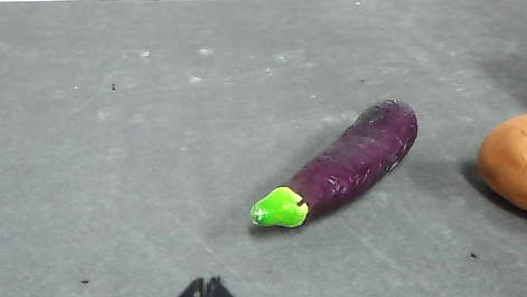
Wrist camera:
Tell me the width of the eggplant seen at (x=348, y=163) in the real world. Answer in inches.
1.4 in

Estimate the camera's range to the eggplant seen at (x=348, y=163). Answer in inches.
12.4 in

